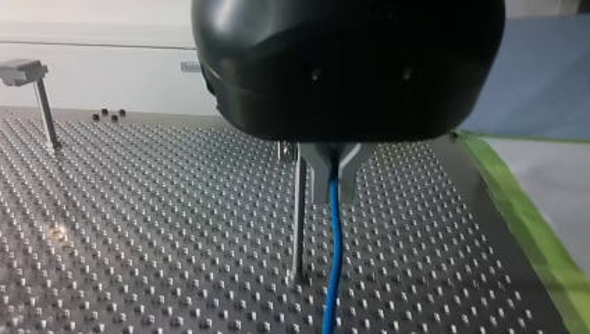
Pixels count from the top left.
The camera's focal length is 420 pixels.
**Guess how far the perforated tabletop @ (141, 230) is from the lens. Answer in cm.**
39.6 cm.

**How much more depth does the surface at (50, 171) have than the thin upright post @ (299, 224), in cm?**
18.2 cm.

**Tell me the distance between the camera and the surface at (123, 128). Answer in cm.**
63.4 cm.

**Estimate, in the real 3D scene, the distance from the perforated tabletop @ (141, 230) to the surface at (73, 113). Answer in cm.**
39.6 cm.

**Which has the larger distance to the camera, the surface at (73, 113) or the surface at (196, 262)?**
The surface at (73, 113).

